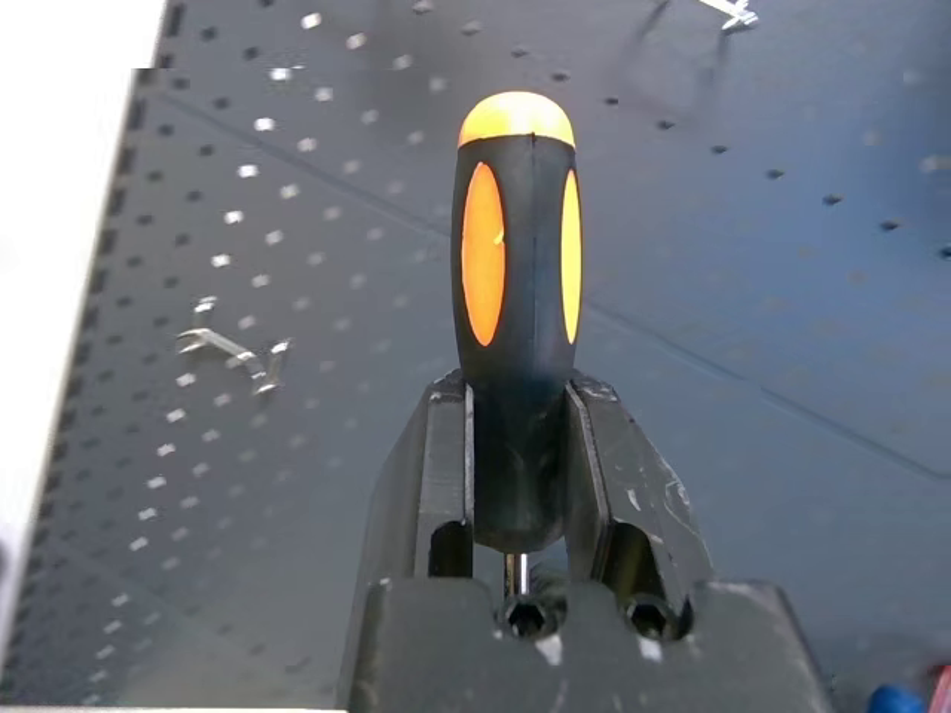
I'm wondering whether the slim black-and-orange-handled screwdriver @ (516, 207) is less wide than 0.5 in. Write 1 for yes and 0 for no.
0
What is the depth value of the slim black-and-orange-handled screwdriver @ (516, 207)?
Approximately 4.2 in.
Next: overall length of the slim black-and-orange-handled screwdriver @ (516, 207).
3.5 in or so.
